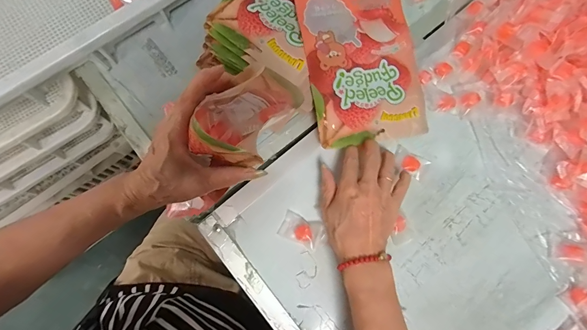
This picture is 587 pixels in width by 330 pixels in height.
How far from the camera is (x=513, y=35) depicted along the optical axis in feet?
1.339

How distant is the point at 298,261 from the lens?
0.389m

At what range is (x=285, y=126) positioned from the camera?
1.413 feet

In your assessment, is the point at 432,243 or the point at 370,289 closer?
the point at 370,289

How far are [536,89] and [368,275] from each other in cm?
33.8

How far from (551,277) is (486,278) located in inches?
3.32

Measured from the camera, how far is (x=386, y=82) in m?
0.422

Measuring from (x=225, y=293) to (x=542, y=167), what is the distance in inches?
19.38

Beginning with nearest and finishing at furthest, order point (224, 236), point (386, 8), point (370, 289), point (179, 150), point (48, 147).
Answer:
point (179, 150) → point (370, 289) → point (224, 236) → point (386, 8) → point (48, 147)

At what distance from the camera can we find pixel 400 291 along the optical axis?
1.263ft

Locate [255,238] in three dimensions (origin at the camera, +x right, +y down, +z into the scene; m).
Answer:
(-0.048, 0.093, 0.397)

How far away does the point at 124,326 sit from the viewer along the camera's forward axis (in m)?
0.353

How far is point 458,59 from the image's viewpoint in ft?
1.444

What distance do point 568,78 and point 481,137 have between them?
115mm

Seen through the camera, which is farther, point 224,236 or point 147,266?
point 147,266

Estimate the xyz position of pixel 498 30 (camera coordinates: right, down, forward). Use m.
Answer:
(0.276, -0.182, 0.419)

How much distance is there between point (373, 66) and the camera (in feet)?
1.385

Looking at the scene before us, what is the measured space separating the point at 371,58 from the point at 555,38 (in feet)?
0.757

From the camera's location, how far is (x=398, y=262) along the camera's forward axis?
1.280 feet

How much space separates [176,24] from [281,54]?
191 mm

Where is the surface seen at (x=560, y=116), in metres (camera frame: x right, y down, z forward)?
(0.343, -0.062, 0.400)

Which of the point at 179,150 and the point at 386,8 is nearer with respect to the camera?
the point at 179,150

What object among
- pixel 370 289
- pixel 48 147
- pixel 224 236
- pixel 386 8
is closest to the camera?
pixel 370 289
